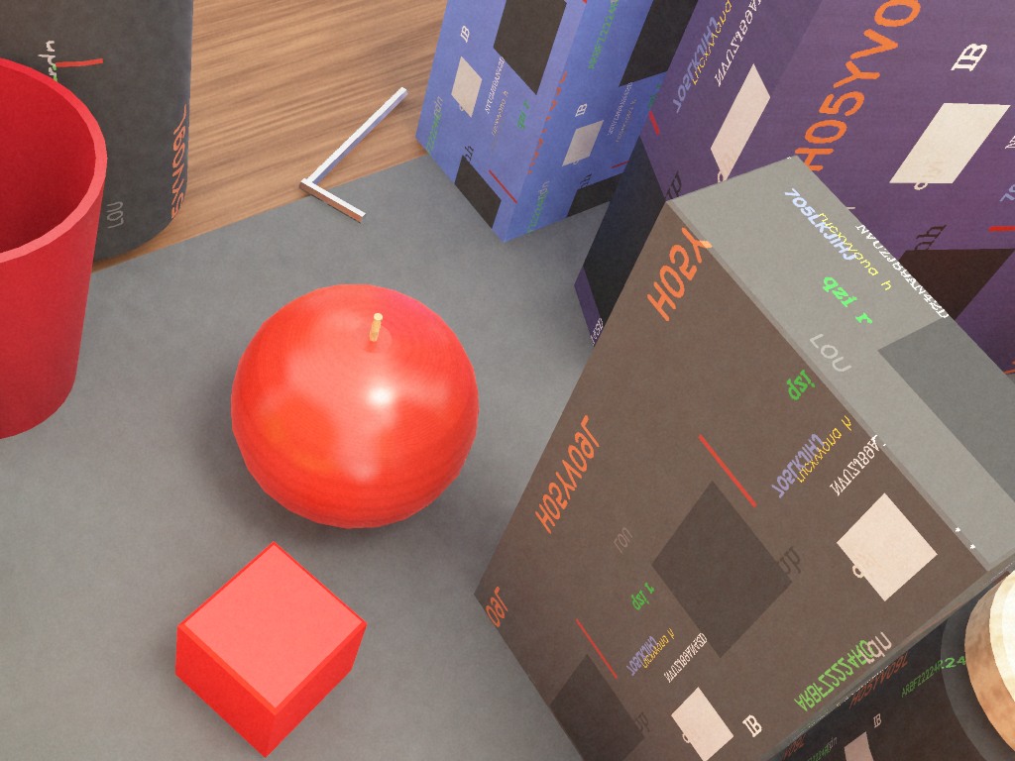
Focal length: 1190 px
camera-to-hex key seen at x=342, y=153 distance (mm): 491
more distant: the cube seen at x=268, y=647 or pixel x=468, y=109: pixel x=468, y=109
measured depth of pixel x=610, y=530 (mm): 308
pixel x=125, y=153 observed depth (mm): 394
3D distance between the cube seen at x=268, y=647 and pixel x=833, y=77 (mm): 223
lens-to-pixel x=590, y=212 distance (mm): 511
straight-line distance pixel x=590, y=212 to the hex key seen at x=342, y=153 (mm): 107
